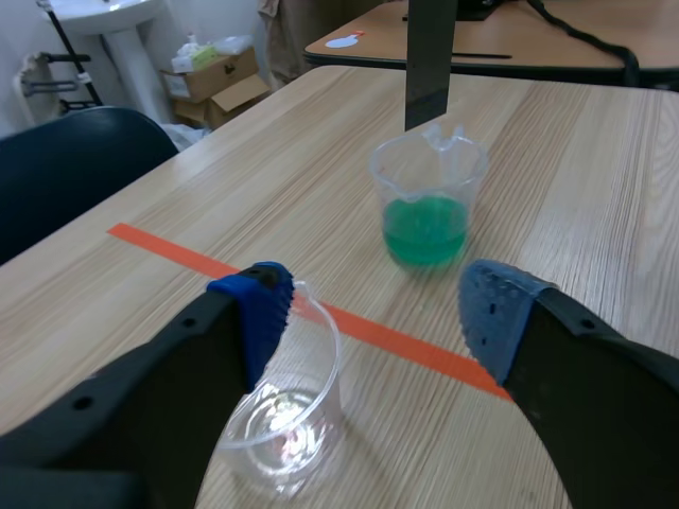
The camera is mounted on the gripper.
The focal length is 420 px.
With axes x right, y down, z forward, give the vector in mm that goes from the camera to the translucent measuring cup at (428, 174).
(80, -83, 390)
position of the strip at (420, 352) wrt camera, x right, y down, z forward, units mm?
(56, 64, 298)
